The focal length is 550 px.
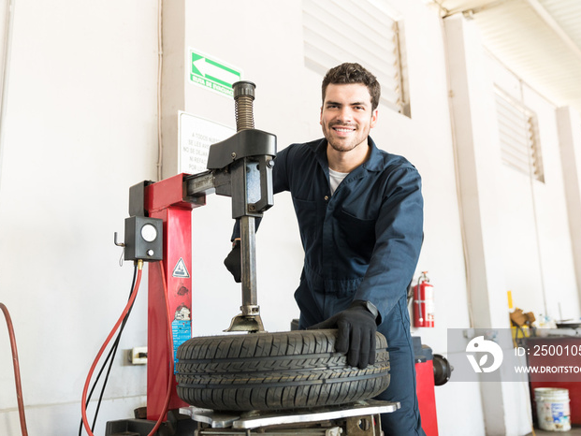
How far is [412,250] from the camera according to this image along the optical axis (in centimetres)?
144

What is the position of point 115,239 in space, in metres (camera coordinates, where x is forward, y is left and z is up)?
(1.57, 0.50, -0.06)

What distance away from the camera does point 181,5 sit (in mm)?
2336

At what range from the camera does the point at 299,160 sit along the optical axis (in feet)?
6.03

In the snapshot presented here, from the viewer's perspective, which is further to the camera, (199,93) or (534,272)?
(534,272)

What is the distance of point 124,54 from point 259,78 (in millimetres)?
666

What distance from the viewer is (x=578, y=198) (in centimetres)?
670

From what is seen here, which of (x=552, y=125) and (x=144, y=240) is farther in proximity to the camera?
(x=552, y=125)

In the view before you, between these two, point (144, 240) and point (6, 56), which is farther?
point (6, 56)

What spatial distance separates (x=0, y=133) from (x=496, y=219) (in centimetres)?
377

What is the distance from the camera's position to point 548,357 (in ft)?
15.4

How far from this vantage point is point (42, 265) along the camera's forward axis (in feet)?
5.99

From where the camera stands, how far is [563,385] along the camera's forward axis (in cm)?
458

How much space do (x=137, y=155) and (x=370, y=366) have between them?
4.59 ft

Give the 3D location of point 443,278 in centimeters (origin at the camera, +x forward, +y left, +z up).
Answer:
(391, -110, -43)

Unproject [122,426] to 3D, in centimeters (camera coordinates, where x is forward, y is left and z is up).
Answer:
(160, 49, -61)

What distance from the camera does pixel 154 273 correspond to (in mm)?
1623

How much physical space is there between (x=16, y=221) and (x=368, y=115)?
1.18 meters

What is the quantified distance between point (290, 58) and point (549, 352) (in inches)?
138

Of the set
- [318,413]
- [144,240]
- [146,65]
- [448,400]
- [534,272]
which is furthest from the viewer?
[534,272]

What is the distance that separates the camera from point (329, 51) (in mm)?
3385

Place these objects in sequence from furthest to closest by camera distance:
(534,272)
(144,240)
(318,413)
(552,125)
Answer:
(552,125), (534,272), (144,240), (318,413)

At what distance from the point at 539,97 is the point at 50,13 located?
6.09m
